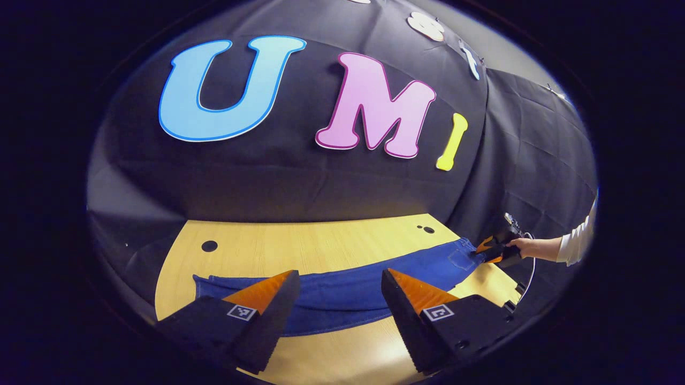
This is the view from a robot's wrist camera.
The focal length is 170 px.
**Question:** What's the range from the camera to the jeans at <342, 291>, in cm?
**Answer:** 34.5

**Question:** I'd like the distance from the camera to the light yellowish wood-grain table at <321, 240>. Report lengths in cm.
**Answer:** 50.1

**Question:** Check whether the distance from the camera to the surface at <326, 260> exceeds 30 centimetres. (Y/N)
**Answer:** Y

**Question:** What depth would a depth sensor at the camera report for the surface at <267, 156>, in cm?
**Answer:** 37.0

